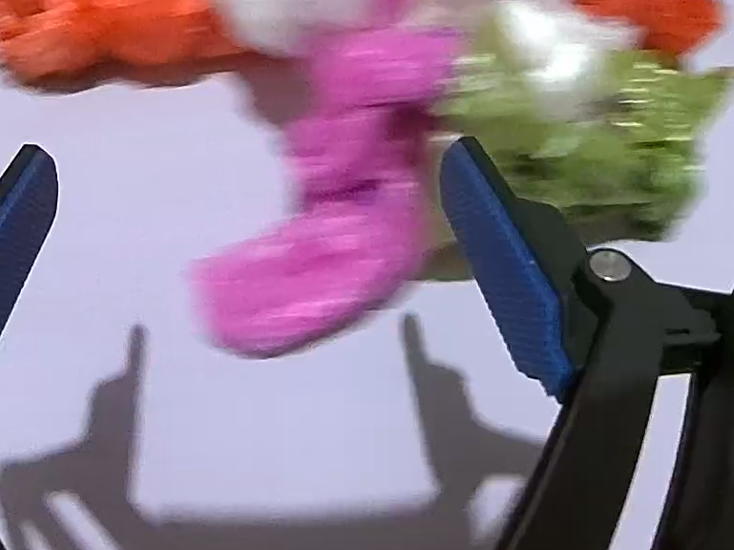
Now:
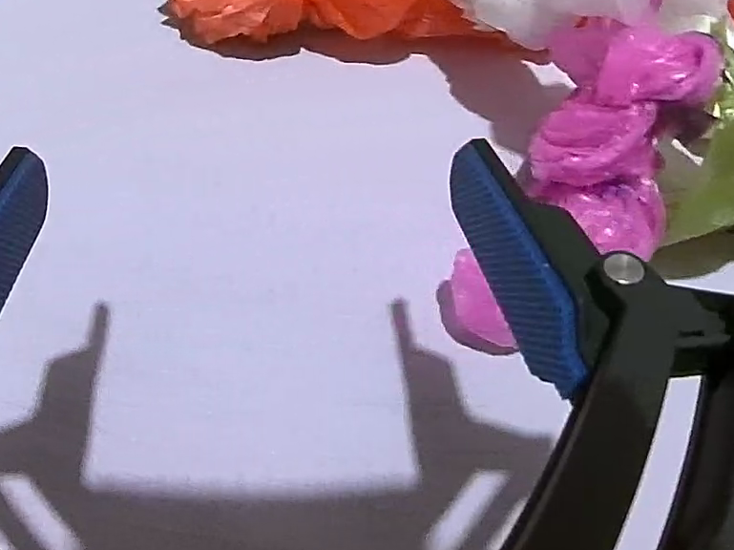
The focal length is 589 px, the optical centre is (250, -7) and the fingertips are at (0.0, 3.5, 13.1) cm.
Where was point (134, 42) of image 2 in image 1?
out of view
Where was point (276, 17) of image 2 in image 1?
[75, 53]
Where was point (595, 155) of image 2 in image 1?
[330, 162]
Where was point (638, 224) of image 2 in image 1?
[395, 229]
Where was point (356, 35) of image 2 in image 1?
[151, 62]
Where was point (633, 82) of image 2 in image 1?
[359, 87]
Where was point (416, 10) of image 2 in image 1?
[201, 32]
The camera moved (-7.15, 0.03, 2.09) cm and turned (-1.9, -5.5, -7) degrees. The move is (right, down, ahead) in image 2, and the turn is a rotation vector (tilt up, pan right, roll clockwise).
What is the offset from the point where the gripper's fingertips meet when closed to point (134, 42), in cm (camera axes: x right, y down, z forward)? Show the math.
In image 1: out of view, so can't triangulate
Estimated depth ≈ 27.8 cm
Right of the camera ≈ -5.6 cm
Down from the camera ≈ 2.4 cm
From the fingertips = (right, down, depth) − fingertips = (-5.6, 2.4, 27.8) − (0.0, 3.5, 13.1) = (-5.6, -1.1, 14.7) cm
Between the fingers? no
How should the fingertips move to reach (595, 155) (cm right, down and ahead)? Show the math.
In image 1: (330, 162)
Lens distortion: too large to triangulate
Estimated depth ≈ 15.6 cm
Right of the camera ≈ 10.7 cm
Down from the camera ≈ 5.1 cm
From the fingertips = (right, down, depth) − fingertips = (10.7, 5.1, 15.6) − (0.0, 3.5, 13.1) = (10.7, 1.6, 2.5) cm
Between the fingers? no
